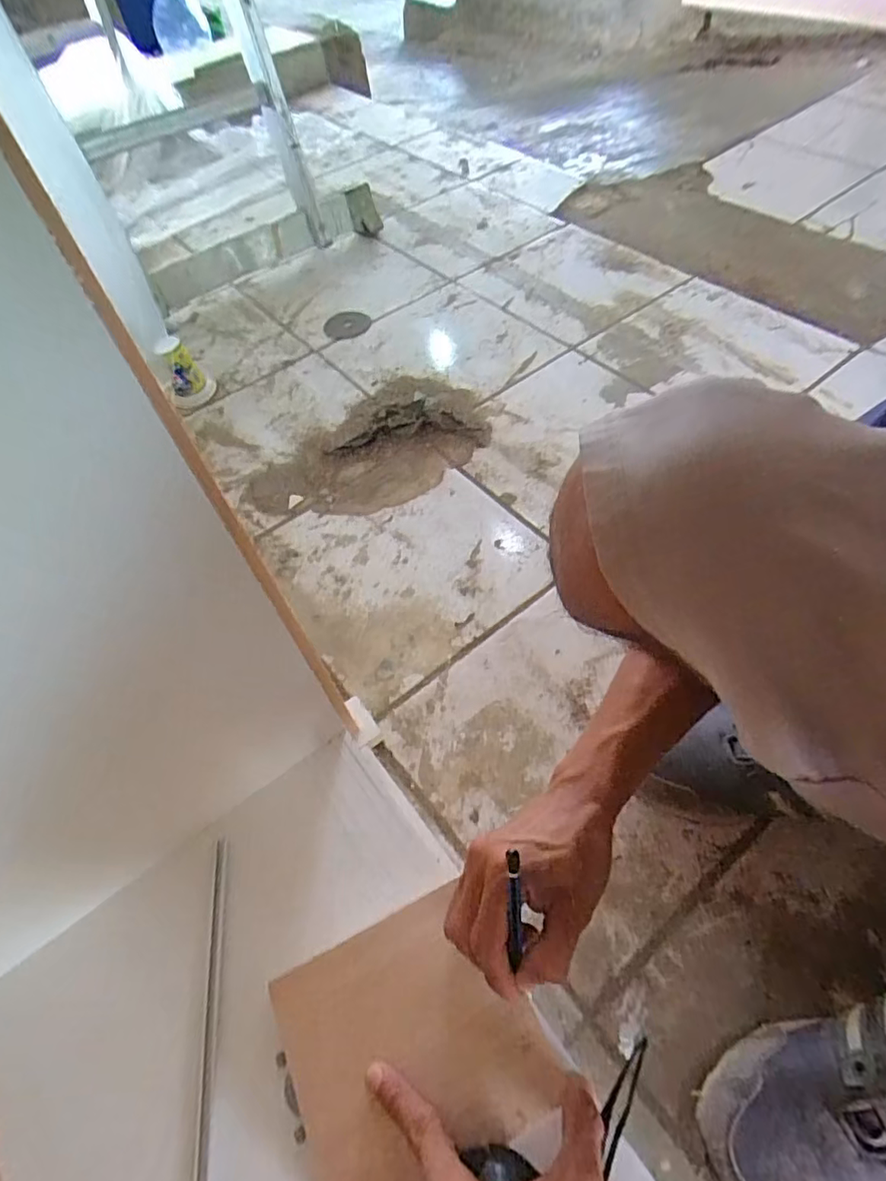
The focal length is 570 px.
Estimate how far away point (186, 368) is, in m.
0.844
